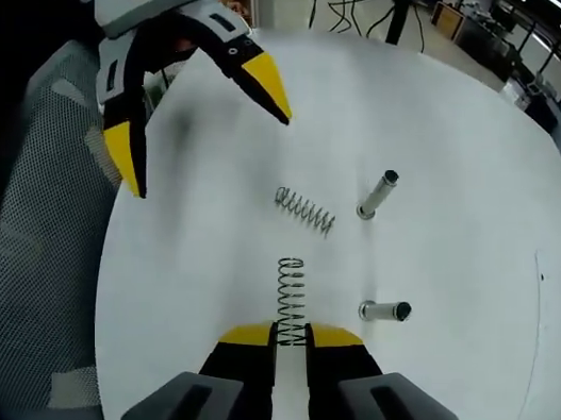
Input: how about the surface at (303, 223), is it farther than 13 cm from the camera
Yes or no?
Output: yes
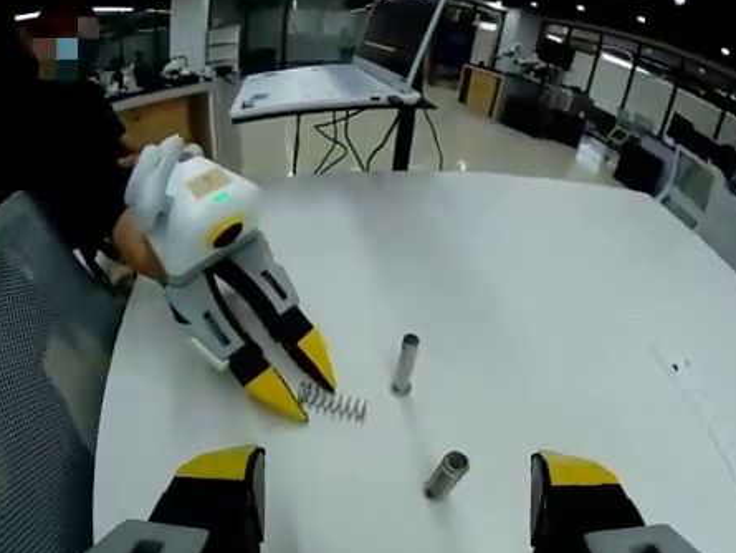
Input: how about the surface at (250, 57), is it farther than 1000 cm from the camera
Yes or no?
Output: no
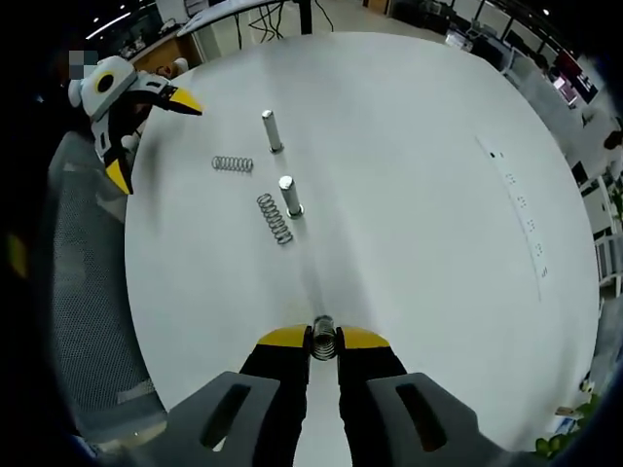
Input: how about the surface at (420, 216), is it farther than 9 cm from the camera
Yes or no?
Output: yes
